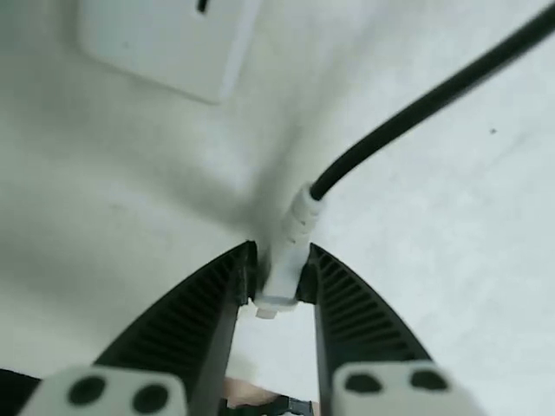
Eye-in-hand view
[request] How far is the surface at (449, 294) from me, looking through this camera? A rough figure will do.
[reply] 14 centimeters
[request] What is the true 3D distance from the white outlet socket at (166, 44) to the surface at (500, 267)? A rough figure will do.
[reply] 12 centimeters
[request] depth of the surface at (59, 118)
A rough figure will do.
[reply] 10 centimeters
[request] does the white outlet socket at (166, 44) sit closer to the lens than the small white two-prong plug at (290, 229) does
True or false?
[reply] true
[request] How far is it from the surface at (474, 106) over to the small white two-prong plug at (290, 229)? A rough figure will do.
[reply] 5 centimeters
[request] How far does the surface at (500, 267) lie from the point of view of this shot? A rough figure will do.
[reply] 13 centimeters
